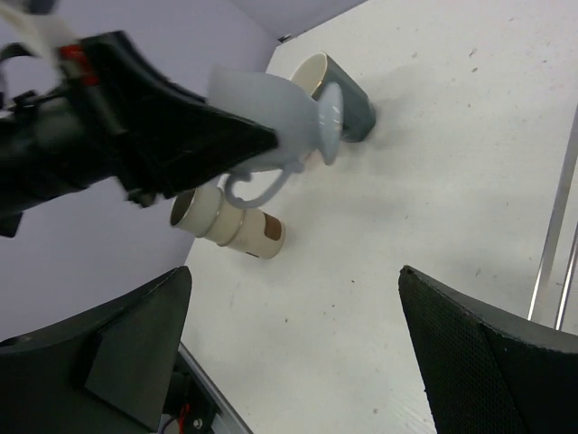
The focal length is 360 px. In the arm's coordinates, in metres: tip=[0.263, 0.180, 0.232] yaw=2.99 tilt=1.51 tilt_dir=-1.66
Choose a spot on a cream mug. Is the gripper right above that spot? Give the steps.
Cream mug: at (226, 221)
Where the gripper would land: (507, 356)
Offset right in the image ≈ -0.260 m
Offset up in the image ≈ 0.208 m
Image right, in the arm's axes = (cos(yaw), sin(yaw)) = (cos(2.99), sin(2.99)) = (-0.989, 0.151)
Image up, in the arm's axes = (-sin(yaw), cos(yaw)) = (-0.151, -0.989)
Move = offset right · image right + offset up · image up = -0.260 · (-0.989, 0.151) + 0.208 · (-0.151, -0.989) = (0.226, -0.245) m
New position = tip + move = (0.263, 0.180) + (0.226, -0.245) = (0.489, -0.065) m
Length of the move = √(0.226² + (-0.245)²) = 0.333 m
Lined up (within 0.02 m)? 0.333 ≥ 0.02, so no
